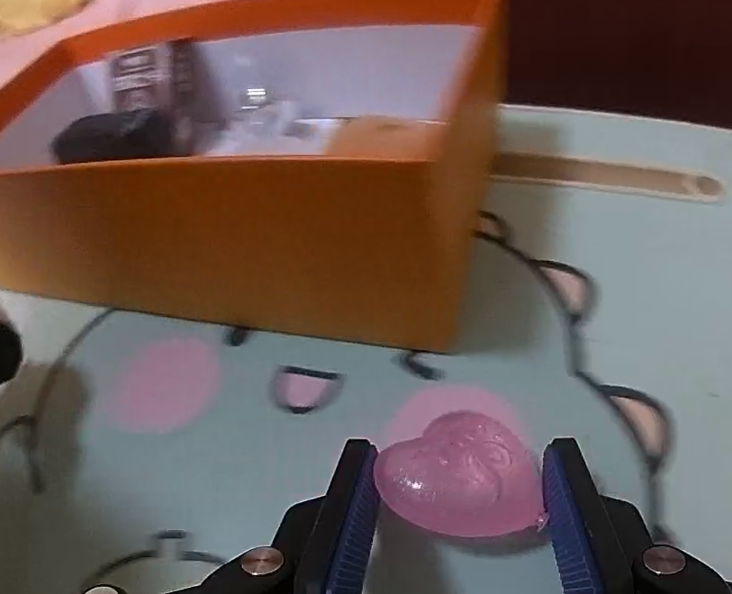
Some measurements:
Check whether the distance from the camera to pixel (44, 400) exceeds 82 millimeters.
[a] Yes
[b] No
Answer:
a
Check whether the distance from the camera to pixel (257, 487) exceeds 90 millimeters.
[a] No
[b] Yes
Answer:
b
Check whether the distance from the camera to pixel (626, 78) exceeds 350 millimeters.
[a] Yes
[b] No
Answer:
a
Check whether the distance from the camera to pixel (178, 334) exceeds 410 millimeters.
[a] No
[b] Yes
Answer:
a
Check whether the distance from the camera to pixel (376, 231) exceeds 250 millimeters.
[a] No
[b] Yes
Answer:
a
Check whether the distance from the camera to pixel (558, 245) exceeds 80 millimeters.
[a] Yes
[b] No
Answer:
a
